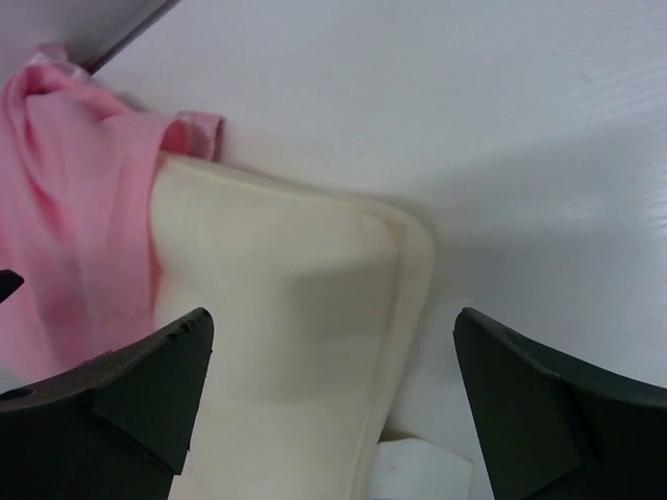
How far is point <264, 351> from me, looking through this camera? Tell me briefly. Point <264, 351> has a depth from the camera of 10.5 in.
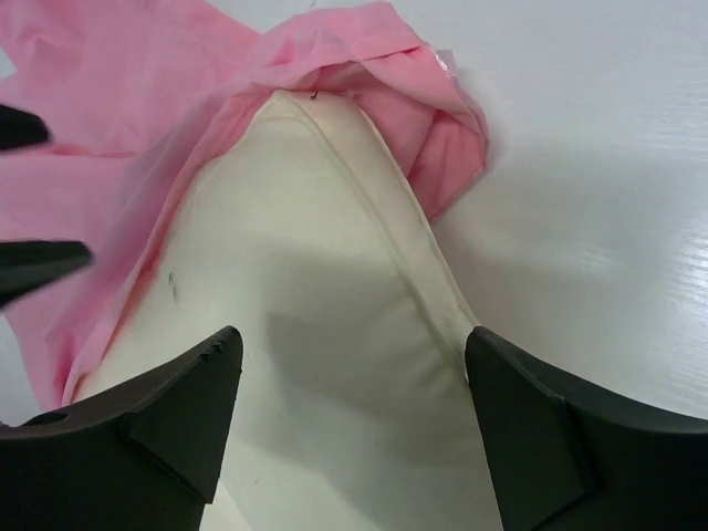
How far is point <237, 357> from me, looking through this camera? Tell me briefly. Point <237, 357> has a depth from the camera of 5.6 in.
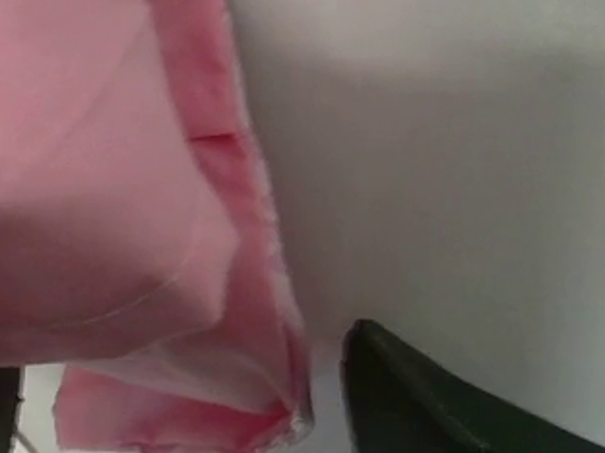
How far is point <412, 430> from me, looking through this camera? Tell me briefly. Point <412, 430> has a depth from the camera of 4.2 in.
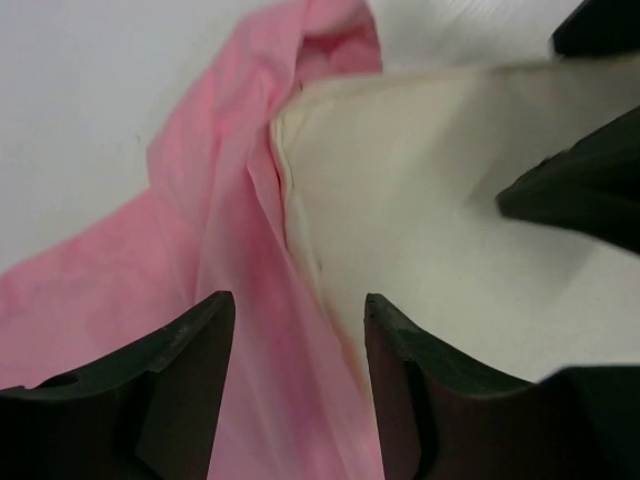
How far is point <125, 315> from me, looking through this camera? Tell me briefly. Point <125, 315> has a depth from the camera of 11.1 in.
